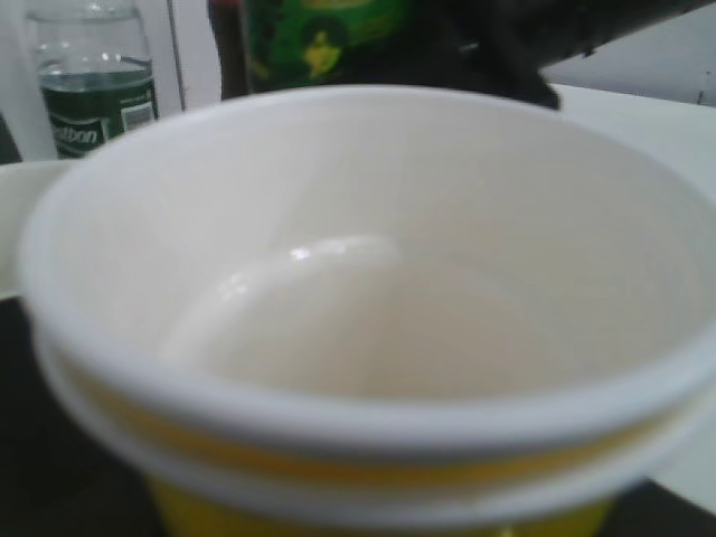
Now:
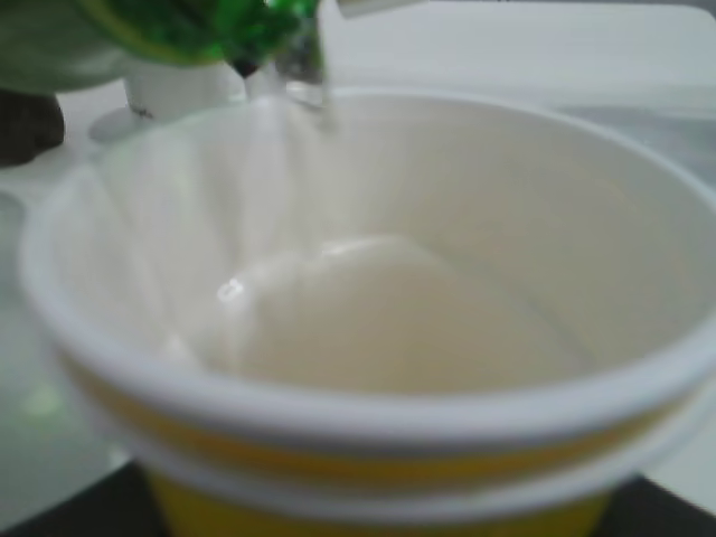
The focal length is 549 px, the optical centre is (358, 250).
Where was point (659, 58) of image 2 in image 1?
out of view
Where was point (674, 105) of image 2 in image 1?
out of view
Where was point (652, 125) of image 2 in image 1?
out of view
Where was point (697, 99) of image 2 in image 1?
out of view
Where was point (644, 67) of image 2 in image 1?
out of view
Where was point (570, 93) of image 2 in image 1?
out of view
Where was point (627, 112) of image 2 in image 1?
out of view
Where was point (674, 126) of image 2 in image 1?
out of view
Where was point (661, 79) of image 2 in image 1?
out of view
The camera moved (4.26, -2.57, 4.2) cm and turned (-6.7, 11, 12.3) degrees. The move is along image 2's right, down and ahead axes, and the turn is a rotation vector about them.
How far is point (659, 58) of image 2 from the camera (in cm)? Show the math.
In image 1: out of view, so can't triangulate
Depth ≈ 42.5 cm
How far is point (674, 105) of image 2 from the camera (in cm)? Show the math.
In image 1: out of view, so can't triangulate
Depth ≈ 36.0 cm
